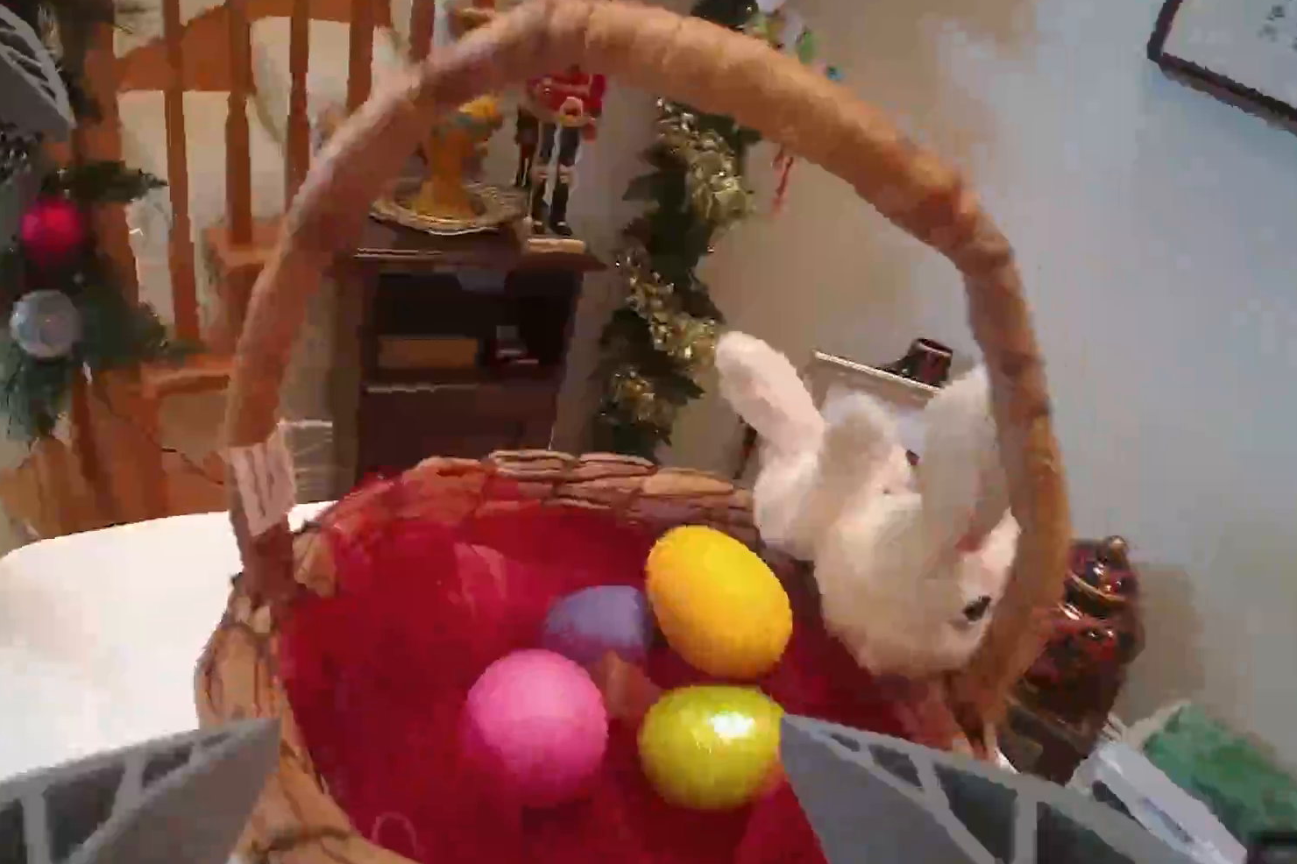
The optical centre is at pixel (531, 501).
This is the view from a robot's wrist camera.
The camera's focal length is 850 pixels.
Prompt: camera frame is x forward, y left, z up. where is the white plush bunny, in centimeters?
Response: 24.7, -11.2, -1.4

